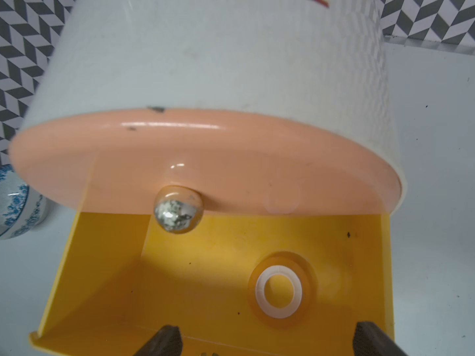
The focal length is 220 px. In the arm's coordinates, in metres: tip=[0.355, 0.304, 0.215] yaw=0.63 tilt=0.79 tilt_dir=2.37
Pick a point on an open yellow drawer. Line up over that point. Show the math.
Open yellow drawer: at (99, 272)
Going straight down, the gripper lands at: (276, 305)
Gap right in the picture ≈ -0.147 m
Gap up in the picture ≈ 0.024 m
Picture right, in the arm's axes = (cos(yaw), sin(yaw)) = (cos(0.63), sin(0.63)) = (0.808, 0.589)
Picture up, in the arm's axes = (-sin(yaw), cos(yaw)) = (-0.589, 0.808)
Move = gap right * picture right + gap up * picture up = -0.147 * (0.808, 0.589) + 0.024 * (-0.589, 0.808) = (-0.133, -0.067) m
New position = tip + move = (0.355, 0.304) + (-0.133, -0.067) = (0.222, 0.237) m
Length of the move = sqrt((-0.133)^2 + (-0.067)^2) = 0.149 m
Lined up already (within 0.02 m)? 0.149 >= 0.02, so no
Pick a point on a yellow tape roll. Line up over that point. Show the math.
Yellow tape roll: at (278, 271)
Going straight down, the gripper lands at: (276, 305)
Gap right in the picture ≈ 0.002 m
Gap up in the picture ≈ 0.027 m
Picture right, in the arm's axes = (cos(yaw), sin(yaw)) = (cos(0.63), sin(0.63)) = (0.808, 0.589)
Picture up, in the arm's axes = (-sin(yaw), cos(yaw)) = (-0.589, 0.808)
Move = gap right * picture right + gap up * picture up = 0.002 * (0.808, 0.589) + 0.027 * (-0.589, 0.808) = (-0.014, 0.023) m
New position = tip + move = (0.355, 0.304) + (-0.014, 0.023) = (0.341, 0.327) m
Length of the move = sqrt((-0.014)^2 + 0.023^2) = 0.027 m
Lined up already (within 0.02 m)? 0.027 >= 0.02, so no
